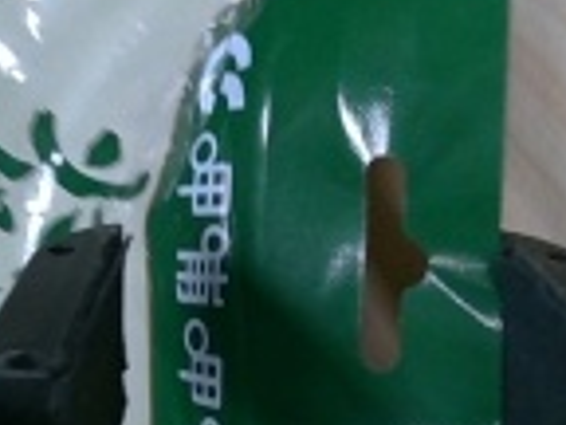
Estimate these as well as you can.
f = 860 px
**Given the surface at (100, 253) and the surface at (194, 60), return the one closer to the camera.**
The surface at (100, 253)

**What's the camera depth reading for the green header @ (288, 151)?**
112 mm

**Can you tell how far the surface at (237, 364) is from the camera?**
115 mm

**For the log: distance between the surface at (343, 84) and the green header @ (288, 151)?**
11 mm

